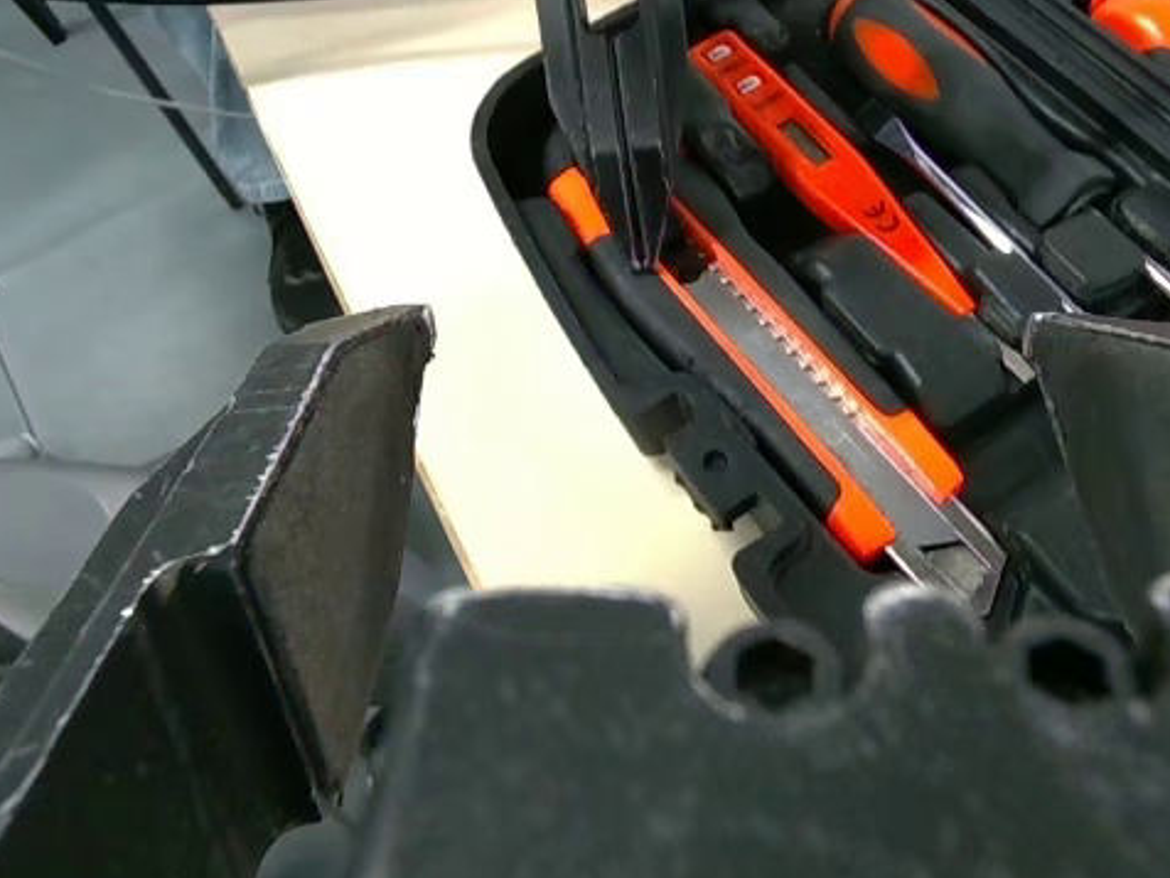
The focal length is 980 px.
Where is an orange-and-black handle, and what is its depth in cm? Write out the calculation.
Location: (905, 55)
Edge pixels: (926, 144), (993, 72)
Span in the image = sqrt((993 - 926)^2 + (144 - 72)^2) = 98 px
Physical span: about 2.4 cm
Depth = focal length * physical span / span in the image = 980 * 2.4 / 98 = 24.0 cm
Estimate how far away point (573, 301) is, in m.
0.21
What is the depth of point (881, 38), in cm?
25.3
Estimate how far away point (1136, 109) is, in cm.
23.5
